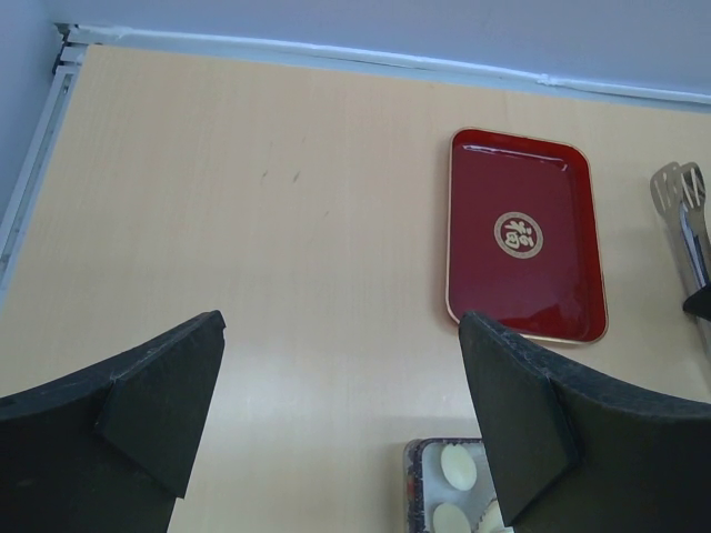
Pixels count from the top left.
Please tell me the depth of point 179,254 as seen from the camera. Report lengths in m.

0.41 m

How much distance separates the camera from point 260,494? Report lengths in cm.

35 cm

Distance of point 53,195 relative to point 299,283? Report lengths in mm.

254 mm

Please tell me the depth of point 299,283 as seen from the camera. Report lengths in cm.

42 cm

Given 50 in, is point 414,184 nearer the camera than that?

yes

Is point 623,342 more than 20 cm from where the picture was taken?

yes

